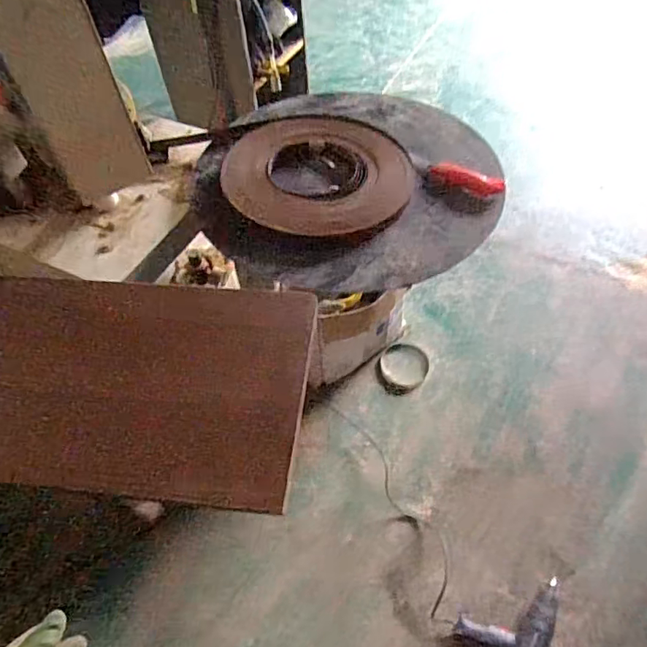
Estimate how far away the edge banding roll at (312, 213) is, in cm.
94.1
